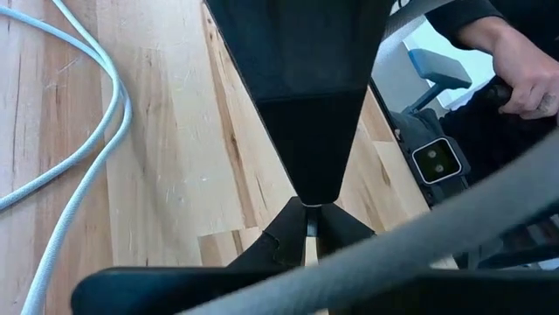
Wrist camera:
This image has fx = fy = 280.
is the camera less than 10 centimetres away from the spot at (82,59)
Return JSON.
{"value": false}
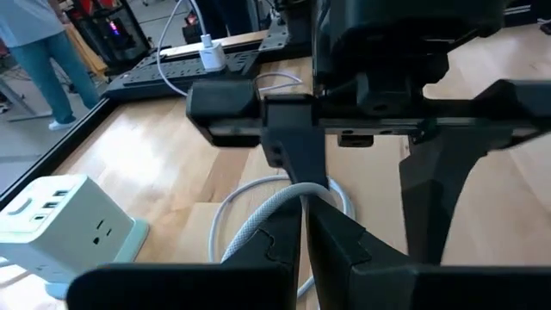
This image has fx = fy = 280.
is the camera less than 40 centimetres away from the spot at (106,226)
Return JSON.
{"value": true}
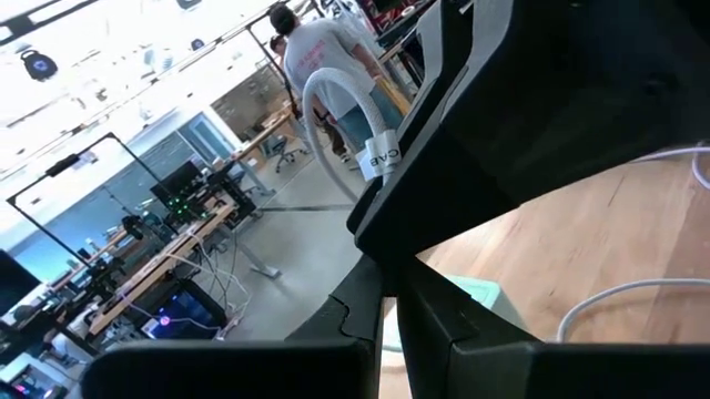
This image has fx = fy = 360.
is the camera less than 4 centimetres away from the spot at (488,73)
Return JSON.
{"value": false}
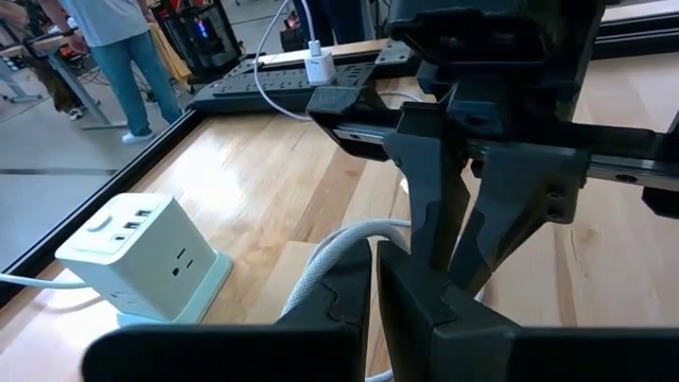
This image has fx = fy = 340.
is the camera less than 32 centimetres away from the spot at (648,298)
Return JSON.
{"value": true}
